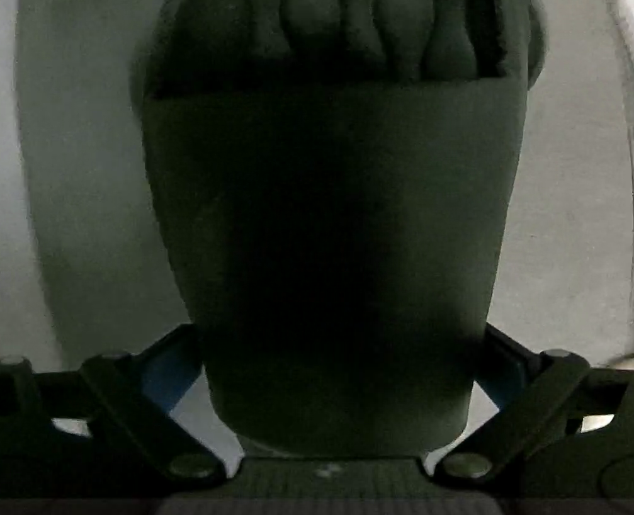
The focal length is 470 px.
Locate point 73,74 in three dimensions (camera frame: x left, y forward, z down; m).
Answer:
(0.179, 0.290, -0.129)

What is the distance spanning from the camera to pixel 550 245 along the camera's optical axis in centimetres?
37.8

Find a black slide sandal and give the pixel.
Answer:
[330,181]

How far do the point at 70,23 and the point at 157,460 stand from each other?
335 mm

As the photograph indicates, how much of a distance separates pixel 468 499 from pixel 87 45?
0.350 metres

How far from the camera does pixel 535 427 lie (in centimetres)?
6.7

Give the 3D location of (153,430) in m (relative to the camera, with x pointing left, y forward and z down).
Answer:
(0.027, 0.070, 0.029)

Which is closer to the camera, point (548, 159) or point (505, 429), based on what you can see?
point (505, 429)

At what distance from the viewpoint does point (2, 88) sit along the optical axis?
0.283m

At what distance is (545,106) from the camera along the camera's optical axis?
35.2 centimetres

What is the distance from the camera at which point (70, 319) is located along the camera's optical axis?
1.058 ft

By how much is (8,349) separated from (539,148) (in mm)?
473

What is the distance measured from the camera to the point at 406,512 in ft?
0.172

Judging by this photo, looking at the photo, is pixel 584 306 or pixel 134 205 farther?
pixel 584 306

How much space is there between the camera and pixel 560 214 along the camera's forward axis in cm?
37.4

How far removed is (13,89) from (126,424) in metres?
0.329

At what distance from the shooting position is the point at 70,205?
30.8 centimetres

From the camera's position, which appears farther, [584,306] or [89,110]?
[584,306]
